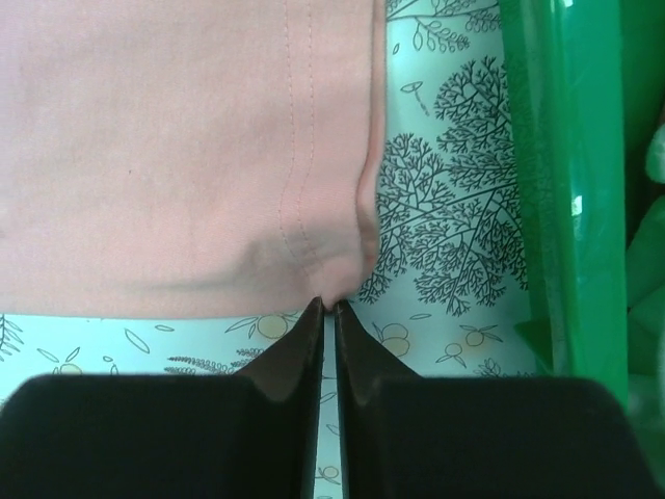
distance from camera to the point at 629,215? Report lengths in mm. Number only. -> 130
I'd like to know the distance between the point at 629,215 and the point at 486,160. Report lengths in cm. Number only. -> 4.9
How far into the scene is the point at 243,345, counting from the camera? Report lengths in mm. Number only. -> 159
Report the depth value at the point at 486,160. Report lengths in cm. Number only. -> 13.2
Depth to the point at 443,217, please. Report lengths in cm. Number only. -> 13.9
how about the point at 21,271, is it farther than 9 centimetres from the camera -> Yes
